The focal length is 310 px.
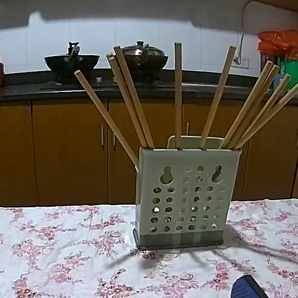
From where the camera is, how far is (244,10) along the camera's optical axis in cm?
209.4

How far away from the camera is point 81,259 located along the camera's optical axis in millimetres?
373

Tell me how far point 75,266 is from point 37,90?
133.5 cm

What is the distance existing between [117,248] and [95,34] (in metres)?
1.817

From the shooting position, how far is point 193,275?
0.355 m

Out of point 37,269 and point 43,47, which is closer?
point 37,269

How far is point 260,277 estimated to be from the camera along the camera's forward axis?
354 millimetres

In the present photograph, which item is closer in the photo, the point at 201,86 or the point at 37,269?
the point at 37,269

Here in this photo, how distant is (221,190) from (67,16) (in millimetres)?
1868

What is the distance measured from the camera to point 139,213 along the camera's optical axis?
1.330 ft

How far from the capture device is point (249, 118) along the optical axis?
369 millimetres

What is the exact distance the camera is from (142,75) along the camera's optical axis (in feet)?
5.751

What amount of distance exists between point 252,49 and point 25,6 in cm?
165.2

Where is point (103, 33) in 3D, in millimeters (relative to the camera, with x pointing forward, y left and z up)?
(1956, 285, 786)

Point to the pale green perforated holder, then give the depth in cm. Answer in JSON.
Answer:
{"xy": [182, 195], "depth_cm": 39.6}

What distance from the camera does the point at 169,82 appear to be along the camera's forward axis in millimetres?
1926

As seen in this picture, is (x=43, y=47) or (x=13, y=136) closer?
(x=13, y=136)

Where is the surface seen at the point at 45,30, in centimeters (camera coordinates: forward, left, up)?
(187.9, 65.9, 82.2)
